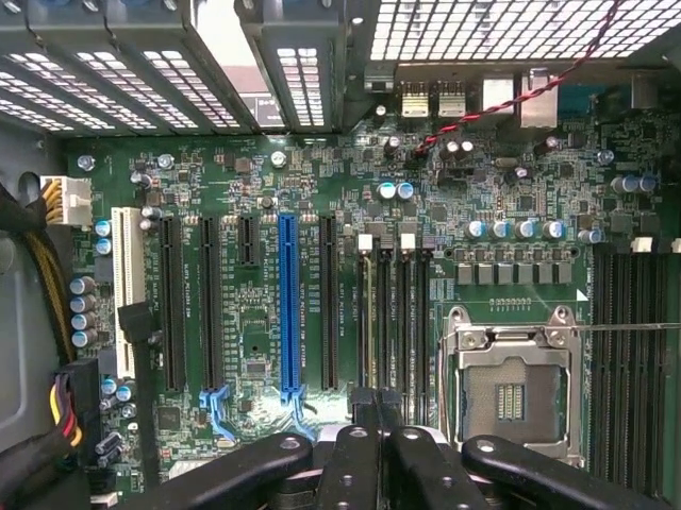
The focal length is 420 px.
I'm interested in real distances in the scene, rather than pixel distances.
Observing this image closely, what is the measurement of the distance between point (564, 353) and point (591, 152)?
107 millimetres

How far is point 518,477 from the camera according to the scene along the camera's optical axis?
0.286 ft

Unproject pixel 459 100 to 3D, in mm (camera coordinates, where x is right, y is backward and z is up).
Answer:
(58, -202, 78)

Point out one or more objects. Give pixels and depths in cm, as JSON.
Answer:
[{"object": "empty processor socket", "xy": [511, 393], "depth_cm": 22.3}]

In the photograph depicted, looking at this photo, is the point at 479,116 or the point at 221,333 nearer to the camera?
the point at 479,116

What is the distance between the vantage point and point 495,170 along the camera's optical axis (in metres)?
0.220

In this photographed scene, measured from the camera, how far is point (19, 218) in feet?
0.539

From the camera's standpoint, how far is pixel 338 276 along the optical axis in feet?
0.725

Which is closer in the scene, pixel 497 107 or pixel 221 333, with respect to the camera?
pixel 497 107

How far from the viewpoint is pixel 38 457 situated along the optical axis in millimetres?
164

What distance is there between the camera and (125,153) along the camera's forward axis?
0.718 ft

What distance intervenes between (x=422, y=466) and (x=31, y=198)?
218 millimetres

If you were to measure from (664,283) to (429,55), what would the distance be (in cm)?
17.4

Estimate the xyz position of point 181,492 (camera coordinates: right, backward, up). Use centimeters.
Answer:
(-3.0, -7.8, -4.4)

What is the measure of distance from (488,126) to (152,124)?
0.166 meters

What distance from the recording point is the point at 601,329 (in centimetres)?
19.9

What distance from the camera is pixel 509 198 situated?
0.220m
